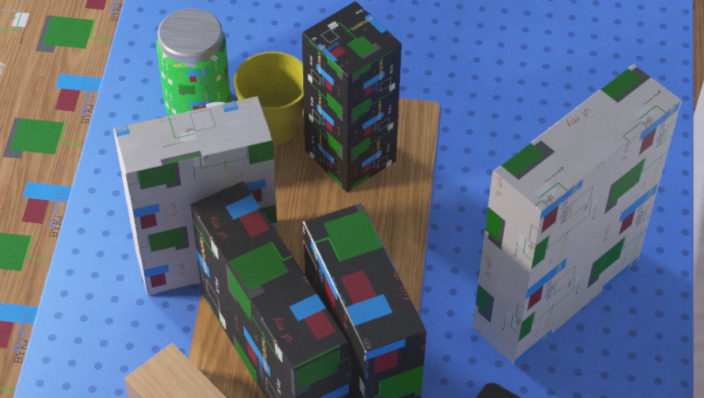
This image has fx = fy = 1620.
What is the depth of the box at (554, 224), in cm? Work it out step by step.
Real span ≈ 26.1 cm
Endpoints: (477, 290), (675, 123)
Apparent span = √((675 − 477)² + (290 − 123)²) = 259 px
Depth = focal length × real span ÷ apparent span = 1620 × 26.1 ÷ 259 = 163.3 cm
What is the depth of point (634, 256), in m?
1.755
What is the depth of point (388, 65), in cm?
169.8
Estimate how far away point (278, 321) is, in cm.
152.9
